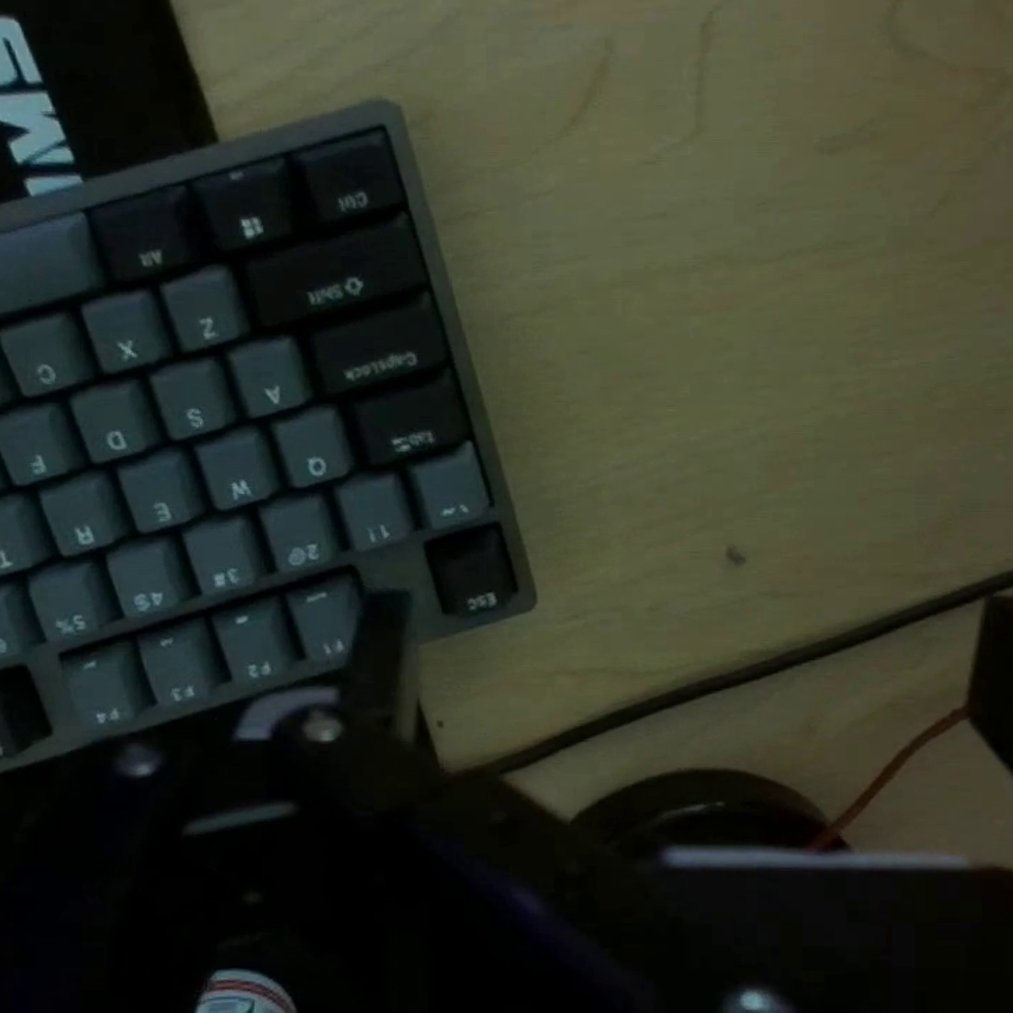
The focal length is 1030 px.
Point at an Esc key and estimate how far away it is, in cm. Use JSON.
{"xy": [470, 567], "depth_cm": 26.4}
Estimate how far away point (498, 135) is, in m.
0.269
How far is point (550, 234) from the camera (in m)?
0.278
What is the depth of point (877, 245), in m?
0.291
